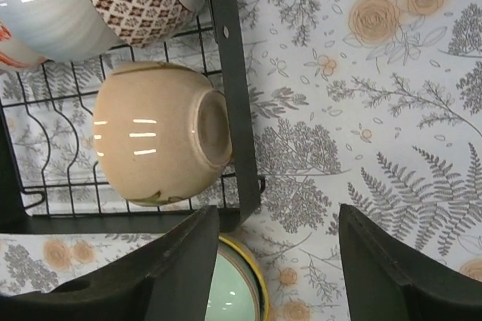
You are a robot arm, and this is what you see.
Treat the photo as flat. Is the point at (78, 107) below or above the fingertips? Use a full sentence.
The point at (78, 107) appears above the fingertips in the photo.

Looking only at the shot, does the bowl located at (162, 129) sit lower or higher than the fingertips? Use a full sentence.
The bowl located at (162, 129) is higher in the shot.

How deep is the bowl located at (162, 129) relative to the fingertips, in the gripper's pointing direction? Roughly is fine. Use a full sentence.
The forward distance from the fingertips along the gripper's pointing direction to the bowl located at (162, 129) is 10 centimetres.

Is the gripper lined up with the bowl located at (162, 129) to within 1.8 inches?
No

